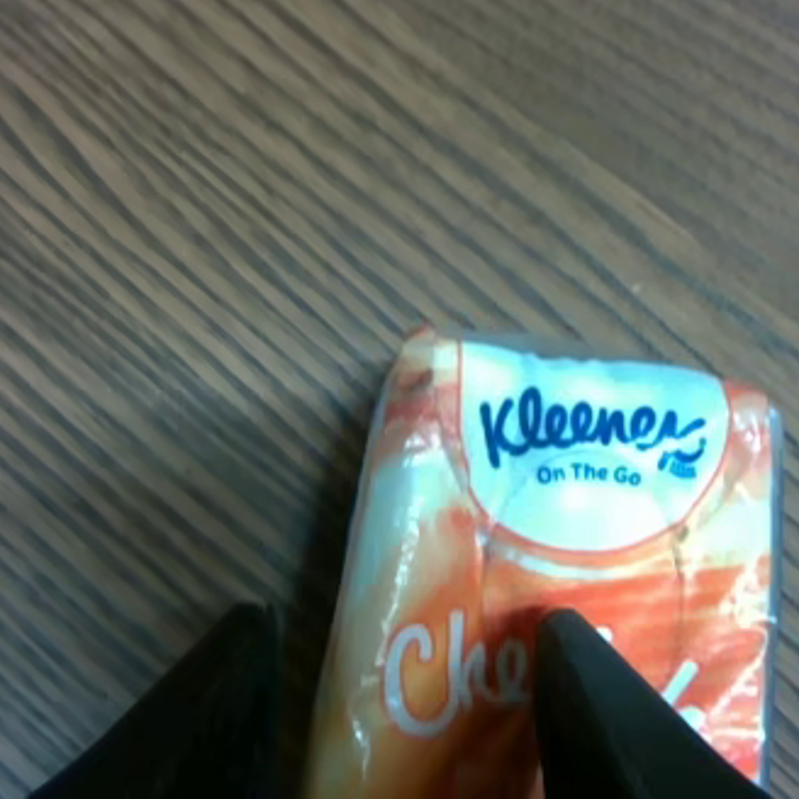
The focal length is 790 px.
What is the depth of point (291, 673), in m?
0.107
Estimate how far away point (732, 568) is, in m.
0.097
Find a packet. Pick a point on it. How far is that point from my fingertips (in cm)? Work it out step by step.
Where the fingertips would meet: pixel (410, 648), depth: about 9.5 cm
Packet: pixel (573, 473), depth: about 9.6 cm
Ahead = object depth - fingertip depth = 9.6 - 9.5 = 0.1 cm
Right of the fingertips: about 2.0 cm
Down from the fingertips: about -2.1 cm
Total distance = sqrt(ahead^2 + right^2 + down^2) = sqrt(0.1^2 + 2.0^2 + (-2.1)^2) = 2.9 cm
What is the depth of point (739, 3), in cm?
15.6
